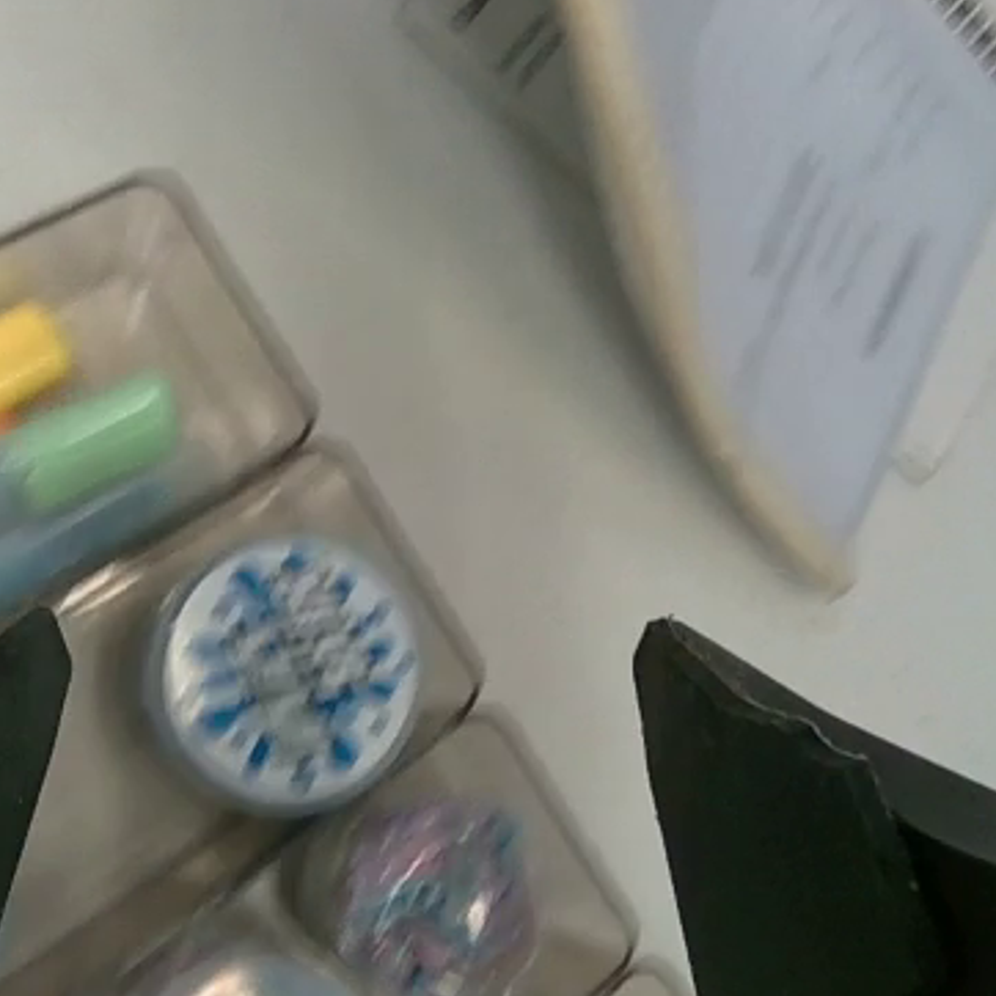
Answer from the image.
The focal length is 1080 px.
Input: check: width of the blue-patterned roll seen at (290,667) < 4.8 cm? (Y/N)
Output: N
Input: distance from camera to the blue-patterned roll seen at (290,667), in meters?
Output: 0.245
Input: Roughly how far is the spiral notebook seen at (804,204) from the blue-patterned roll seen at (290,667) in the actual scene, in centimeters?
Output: 26.8
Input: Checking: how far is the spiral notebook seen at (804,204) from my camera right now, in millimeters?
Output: 387
